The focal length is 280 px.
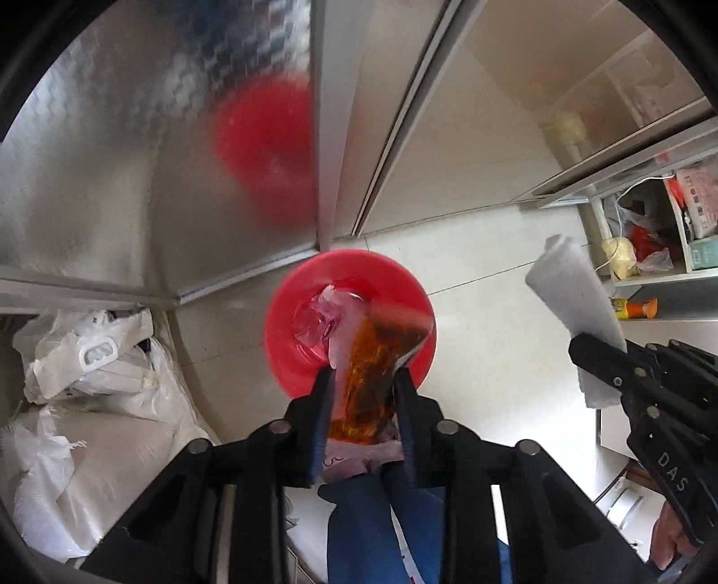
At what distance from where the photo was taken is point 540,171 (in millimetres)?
354

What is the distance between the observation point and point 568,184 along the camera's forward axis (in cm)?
46.8

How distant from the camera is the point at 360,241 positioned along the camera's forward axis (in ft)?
1.833

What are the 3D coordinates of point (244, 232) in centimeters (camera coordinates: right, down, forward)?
(-13.3, -8.0, 28.3)

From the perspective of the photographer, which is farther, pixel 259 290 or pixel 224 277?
pixel 259 290

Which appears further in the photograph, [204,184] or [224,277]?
[224,277]

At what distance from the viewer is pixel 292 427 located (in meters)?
0.078

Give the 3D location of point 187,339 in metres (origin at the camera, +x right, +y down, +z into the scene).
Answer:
(-0.377, 0.080, 0.502)

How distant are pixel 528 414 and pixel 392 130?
755 millimetres

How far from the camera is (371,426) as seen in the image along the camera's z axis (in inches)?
4.28

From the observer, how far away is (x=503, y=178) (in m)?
0.361

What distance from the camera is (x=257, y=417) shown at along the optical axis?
519mm

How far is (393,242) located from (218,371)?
1.516ft

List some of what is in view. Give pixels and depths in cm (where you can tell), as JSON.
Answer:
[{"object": "red bin", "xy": [287, 360]}, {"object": "brown sauce packet", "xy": [373, 373], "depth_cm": 11.2}]

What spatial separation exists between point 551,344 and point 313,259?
68.7 centimetres

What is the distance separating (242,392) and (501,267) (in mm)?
658

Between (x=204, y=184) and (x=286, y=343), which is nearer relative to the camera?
(x=204, y=184)

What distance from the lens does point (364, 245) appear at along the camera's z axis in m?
0.560
